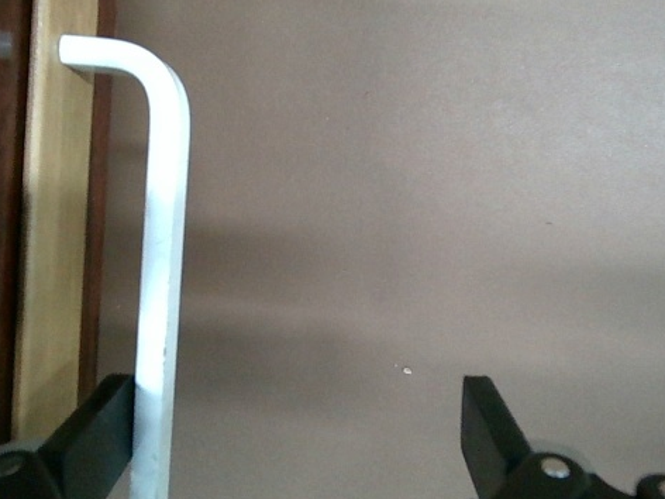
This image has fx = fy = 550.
1. left or right of the gripper, the handle?
Left
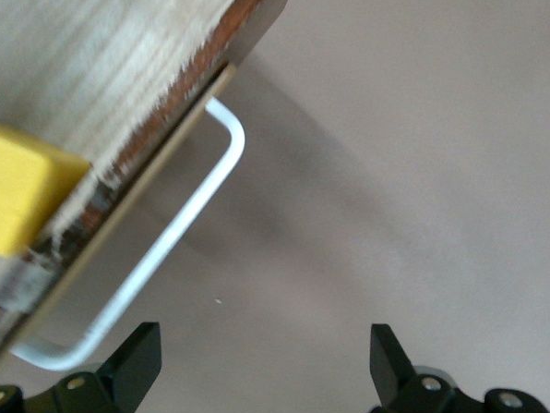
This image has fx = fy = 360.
2. left or right of the gripper, the yellow block?
Left
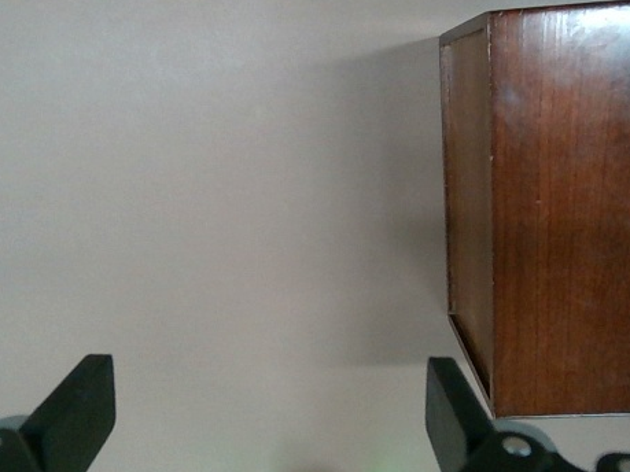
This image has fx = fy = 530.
3. left or right of the gripper, the block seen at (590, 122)?
Right
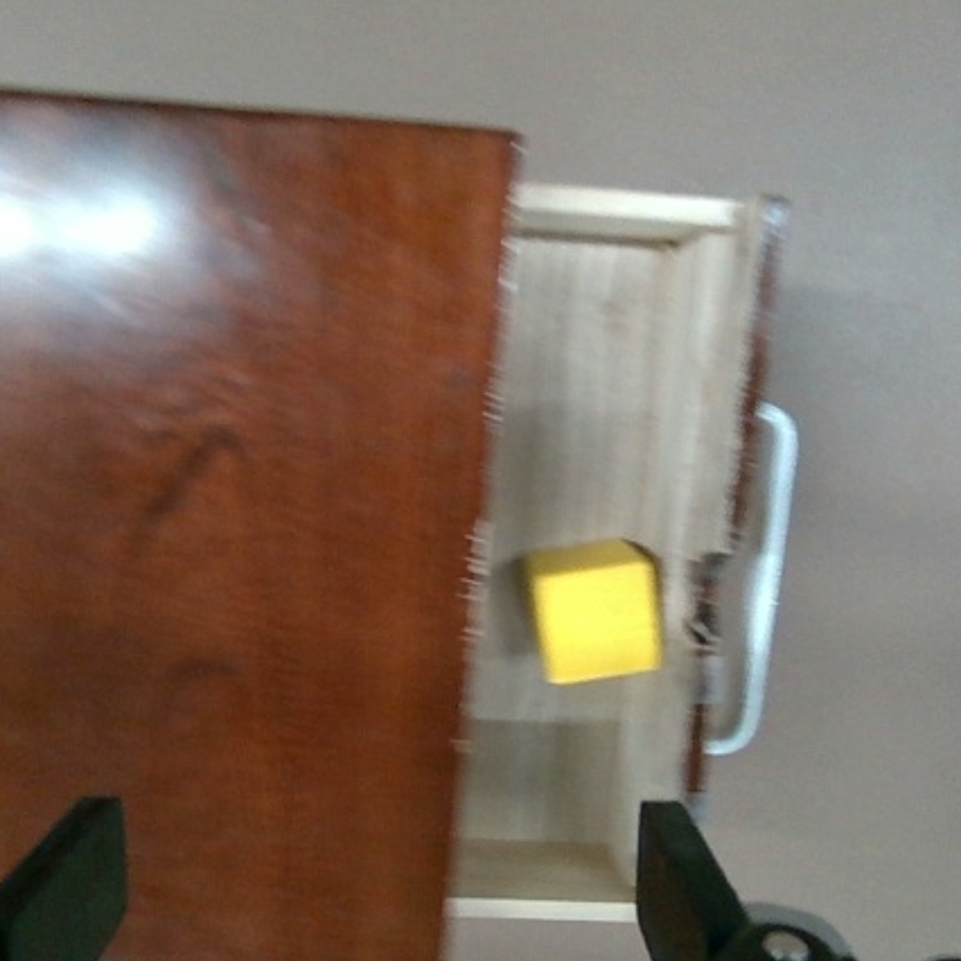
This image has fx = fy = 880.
4. left or right of the gripper, the handle?
Right
